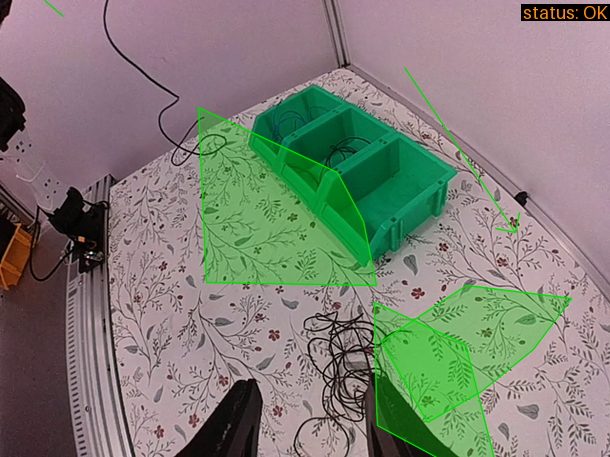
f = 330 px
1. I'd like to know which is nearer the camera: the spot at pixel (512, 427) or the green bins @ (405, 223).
spot at pixel (512, 427)
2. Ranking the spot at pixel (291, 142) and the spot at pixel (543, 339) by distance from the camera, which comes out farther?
spot at pixel (291, 142)
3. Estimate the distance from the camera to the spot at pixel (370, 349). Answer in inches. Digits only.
15.0
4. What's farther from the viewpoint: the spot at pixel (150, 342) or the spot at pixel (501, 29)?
spot at pixel (150, 342)
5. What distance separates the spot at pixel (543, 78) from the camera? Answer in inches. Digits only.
12.5
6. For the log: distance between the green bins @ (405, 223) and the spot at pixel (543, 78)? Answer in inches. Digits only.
11.2
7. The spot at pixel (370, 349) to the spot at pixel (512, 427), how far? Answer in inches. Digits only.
8.3
